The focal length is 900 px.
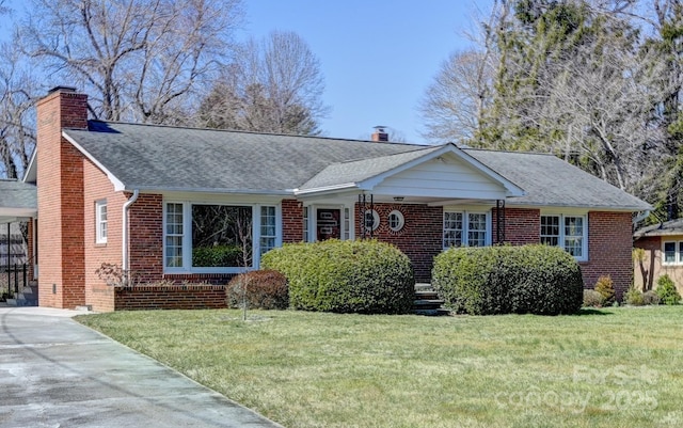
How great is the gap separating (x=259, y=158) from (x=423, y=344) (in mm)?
11537

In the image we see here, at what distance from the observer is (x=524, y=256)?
20.7 meters

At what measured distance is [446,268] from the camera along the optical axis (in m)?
20.8

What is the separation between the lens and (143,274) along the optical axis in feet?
68.8

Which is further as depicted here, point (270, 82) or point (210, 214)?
point (270, 82)

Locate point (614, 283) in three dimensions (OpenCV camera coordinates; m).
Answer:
(8.45, 2.15, 27.95)

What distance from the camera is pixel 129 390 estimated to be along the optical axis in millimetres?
10320

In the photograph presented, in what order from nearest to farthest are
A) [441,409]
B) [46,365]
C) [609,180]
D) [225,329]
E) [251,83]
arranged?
[441,409]
[46,365]
[225,329]
[609,180]
[251,83]

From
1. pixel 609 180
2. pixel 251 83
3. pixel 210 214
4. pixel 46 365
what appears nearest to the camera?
pixel 46 365

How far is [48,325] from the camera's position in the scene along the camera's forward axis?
17.3 metres

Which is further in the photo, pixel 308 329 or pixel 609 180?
pixel 609 180

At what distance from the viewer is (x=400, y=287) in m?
19.6

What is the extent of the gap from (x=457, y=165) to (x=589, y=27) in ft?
68.5

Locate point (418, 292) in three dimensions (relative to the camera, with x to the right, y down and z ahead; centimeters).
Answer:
(190, 194, 2211)

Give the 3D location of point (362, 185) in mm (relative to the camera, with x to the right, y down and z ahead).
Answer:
(475, -658, 20578)

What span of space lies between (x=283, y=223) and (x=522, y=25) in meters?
25.3

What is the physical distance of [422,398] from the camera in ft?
31.9

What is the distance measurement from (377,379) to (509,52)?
3502 cm

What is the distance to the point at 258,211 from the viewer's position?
2277 cm

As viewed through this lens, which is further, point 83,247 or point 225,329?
point 83,247

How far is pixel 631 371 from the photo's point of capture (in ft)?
37.7

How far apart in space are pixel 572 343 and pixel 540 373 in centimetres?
322

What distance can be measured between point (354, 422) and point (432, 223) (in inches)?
660
